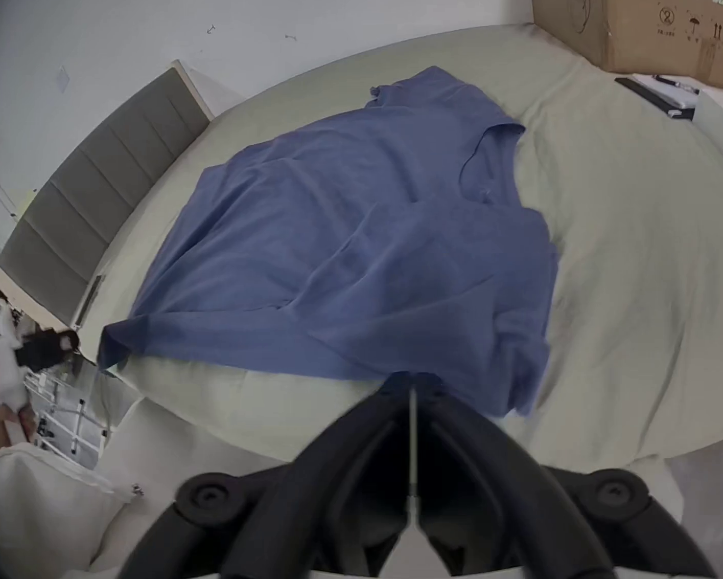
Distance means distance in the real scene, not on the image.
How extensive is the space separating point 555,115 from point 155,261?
27.91 inches

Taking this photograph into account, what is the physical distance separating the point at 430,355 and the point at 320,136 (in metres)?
0.424

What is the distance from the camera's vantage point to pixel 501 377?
166mm

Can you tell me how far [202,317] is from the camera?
311mm

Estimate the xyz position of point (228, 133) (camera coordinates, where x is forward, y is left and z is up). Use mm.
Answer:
(804, 456, 486)

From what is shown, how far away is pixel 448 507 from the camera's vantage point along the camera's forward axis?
7.2 centimetres

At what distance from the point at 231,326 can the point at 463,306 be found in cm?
22.3

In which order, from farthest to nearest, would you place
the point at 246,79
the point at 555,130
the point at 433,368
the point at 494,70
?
the point at 246,79
the point at 494,70
the point at 555,130
the point at 433,368

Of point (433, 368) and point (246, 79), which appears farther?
point (246, 79)

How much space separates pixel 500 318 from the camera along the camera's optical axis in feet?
0.605

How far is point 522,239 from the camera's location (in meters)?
0.214

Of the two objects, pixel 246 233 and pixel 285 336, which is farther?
pixel 246 233

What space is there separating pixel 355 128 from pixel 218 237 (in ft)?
0.909

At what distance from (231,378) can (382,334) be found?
16.8cm

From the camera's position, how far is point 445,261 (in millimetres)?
230

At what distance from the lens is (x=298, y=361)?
0.244m

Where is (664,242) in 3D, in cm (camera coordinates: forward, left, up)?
(15.4, -25.9, 3.2)

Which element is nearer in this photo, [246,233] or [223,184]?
[246,233]

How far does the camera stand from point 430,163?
315mm

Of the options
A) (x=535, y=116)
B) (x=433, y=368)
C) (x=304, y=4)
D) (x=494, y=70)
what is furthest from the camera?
(x=304, y=4)

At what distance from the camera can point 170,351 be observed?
1.047ft

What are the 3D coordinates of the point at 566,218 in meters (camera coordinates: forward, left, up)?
(0.210, -0.182, 0.060)

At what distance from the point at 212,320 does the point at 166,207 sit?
550 mm
